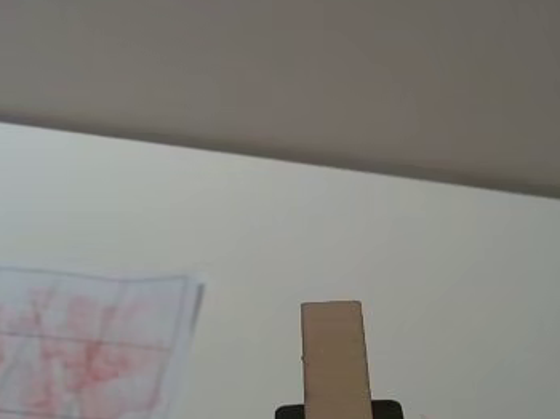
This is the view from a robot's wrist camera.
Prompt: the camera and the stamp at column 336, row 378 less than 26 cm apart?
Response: yes

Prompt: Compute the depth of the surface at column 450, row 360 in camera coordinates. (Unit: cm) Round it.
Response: 28 cm

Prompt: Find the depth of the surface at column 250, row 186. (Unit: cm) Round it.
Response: 37 cm

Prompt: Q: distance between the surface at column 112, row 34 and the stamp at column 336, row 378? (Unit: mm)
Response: 279 mm

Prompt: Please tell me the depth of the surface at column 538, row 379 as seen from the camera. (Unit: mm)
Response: 271 mm

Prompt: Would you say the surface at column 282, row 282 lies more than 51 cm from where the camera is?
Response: no

